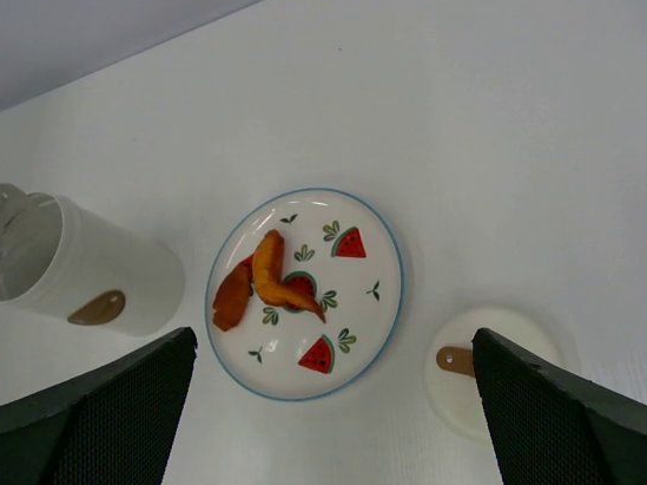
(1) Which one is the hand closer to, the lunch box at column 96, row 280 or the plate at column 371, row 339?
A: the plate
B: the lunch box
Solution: A
